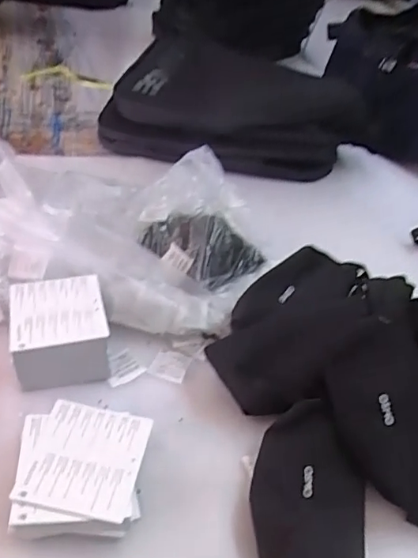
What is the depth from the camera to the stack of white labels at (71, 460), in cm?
46.2
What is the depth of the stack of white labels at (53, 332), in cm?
56.5
